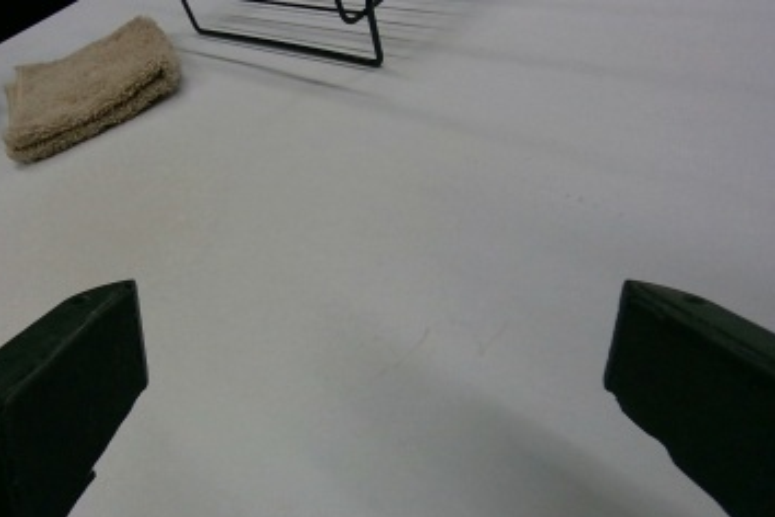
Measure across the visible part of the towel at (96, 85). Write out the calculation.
True span ≈ 12.6 cm
Opposite edges: (6, 123), (176, 52)
Span in pixels = √((176 - 6)² + (123 - 52)²) = 184 px
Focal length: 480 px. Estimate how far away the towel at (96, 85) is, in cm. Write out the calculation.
Distance from the camera = focal length × true span / span in pixels = 480 × 12.6 / 184 = 32.9 cm
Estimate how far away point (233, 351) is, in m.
0.174
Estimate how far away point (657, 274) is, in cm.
15.2
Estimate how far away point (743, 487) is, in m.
0.065
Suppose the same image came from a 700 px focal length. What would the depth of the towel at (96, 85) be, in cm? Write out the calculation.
Distance from the camera = focal length × true span / span in pixels = 700 × 12.6 / 184 = 47.9 cm
